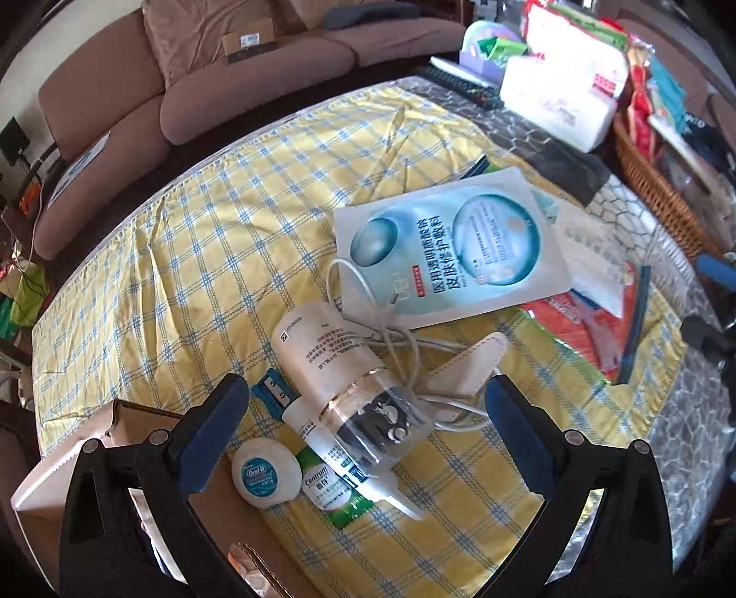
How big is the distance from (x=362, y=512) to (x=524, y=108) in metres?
0.51

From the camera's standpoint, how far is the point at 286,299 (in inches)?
8.36

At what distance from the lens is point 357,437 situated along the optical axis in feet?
0.41

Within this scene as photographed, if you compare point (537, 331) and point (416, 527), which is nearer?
point (416, 527)

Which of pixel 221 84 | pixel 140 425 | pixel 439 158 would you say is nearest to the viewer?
pixel 140 425

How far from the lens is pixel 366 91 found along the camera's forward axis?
36.4cm

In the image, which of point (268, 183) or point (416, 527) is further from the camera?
point (268, 183)

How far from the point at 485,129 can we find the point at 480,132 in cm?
2.7

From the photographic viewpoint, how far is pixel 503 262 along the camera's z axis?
7.36 inches

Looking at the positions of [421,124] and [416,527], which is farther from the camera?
[421,124]

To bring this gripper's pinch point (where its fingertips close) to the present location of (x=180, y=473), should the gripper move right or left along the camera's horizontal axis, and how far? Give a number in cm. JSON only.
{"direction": "left", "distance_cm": 5.1}

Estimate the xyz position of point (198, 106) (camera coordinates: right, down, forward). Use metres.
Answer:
(-0.468, -0.529, 0.558)

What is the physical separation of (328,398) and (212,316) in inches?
5.49

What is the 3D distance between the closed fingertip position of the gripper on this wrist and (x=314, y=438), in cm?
5.8

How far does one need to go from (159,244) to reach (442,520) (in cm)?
36.6

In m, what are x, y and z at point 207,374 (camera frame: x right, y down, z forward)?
(-0.121, 0.060, 0.188)

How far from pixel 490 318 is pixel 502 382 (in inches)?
4.13

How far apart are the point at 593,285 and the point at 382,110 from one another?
1.088 ft

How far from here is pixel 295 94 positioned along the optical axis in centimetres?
68.5

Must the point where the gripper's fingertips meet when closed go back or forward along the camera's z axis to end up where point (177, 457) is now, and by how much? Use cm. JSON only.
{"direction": "back", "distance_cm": 7.4}

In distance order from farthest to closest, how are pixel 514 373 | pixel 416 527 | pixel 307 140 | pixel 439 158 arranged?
pixel 307 140, pixel 439 158, pixel 514 373, pixel 416 527

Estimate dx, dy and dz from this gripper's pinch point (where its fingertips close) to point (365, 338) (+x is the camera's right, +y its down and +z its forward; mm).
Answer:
(0, -6, 63)

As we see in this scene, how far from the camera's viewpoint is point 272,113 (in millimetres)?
696

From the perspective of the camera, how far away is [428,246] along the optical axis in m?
0.21

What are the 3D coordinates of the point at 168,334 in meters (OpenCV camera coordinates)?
(-0.170, 0.033, 0.201)

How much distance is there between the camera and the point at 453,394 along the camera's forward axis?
16.4 cm

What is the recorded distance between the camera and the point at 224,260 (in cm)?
23.6
